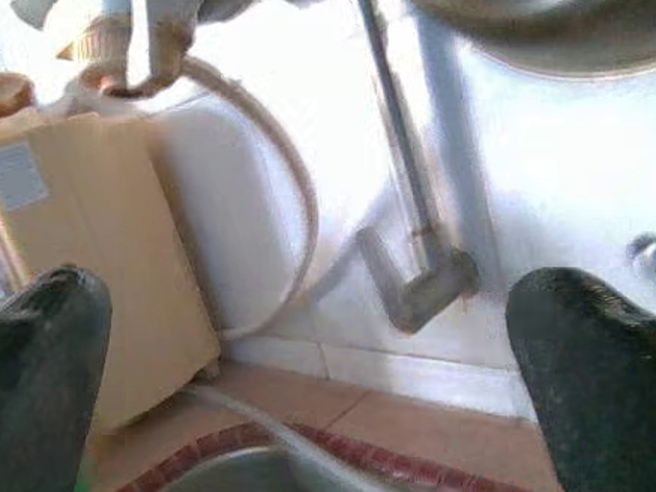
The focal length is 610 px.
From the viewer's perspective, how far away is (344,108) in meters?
0.435

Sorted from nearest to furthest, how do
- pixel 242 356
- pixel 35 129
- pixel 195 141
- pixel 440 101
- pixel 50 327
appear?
1. pixel 50 327
2. pixel 440 101
3. pixel 35 129
4. pixel 195 141
5. pixel 242 356

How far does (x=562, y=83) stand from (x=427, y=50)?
0.084 m

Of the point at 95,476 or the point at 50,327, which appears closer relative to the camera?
the point at 50,327

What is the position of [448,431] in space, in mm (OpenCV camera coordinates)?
(86, 133, 440)

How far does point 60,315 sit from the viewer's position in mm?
77

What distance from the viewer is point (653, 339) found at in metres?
0.076

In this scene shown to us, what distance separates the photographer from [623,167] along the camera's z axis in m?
0.328

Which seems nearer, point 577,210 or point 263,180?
point 577,210

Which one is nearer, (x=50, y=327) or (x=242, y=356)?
(x=50, y=327)

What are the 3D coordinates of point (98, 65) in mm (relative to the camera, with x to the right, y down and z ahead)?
(-91, -71, 231)

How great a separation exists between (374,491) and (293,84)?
0.297 metres

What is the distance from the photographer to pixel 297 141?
477mm

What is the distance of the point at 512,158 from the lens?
14.43 inches

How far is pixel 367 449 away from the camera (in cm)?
44.2

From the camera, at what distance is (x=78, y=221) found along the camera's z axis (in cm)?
50.7

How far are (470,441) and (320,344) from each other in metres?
0.173

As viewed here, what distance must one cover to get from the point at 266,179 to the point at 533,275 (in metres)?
0.430

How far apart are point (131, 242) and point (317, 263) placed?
0.579 ft

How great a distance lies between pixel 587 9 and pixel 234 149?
34.1cm

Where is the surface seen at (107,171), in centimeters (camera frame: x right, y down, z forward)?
(-19.9, -6.7, 52.9)

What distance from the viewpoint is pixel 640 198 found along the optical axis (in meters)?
0.328

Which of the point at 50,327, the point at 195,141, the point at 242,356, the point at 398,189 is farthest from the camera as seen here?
the point at 242,356
